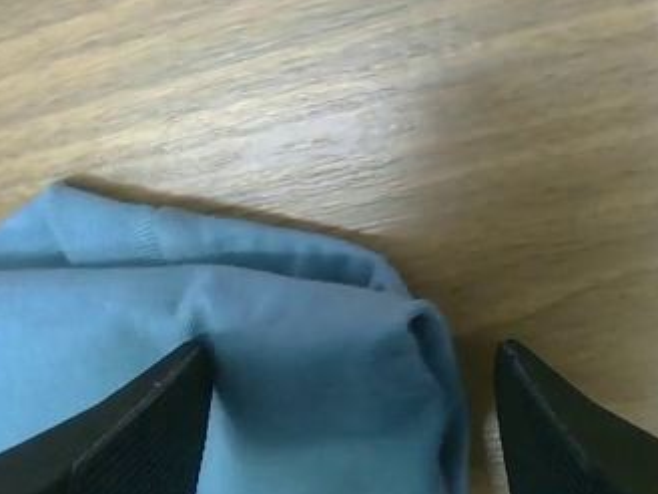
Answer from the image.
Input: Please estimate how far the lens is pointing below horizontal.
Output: 65 degrees
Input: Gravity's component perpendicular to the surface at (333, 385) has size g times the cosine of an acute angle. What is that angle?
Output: 12 degrees
